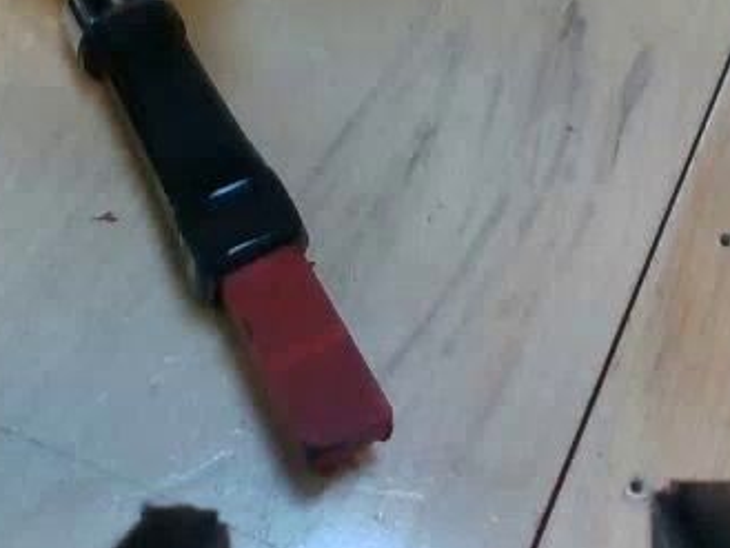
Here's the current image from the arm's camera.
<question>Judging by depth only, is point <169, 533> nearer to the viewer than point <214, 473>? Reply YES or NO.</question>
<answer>YES</answer>
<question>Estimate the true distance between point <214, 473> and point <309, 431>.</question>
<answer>around 3.0 centimeters</answer>
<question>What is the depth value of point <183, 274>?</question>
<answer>around 32.2 centimeters</answer>
